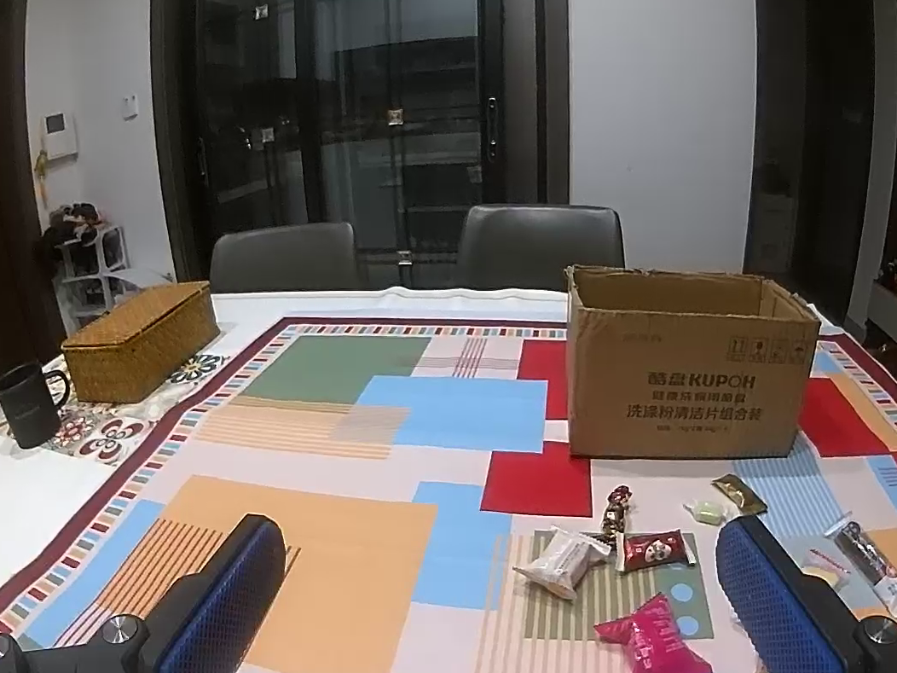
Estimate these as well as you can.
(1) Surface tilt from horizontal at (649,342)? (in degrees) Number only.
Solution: 89
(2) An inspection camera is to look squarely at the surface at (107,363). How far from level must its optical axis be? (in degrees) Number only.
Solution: 3
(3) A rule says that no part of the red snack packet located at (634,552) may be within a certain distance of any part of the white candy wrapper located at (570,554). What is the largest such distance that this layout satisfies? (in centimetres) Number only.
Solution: 1.0
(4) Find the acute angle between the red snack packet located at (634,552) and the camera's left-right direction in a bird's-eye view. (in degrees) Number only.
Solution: 3
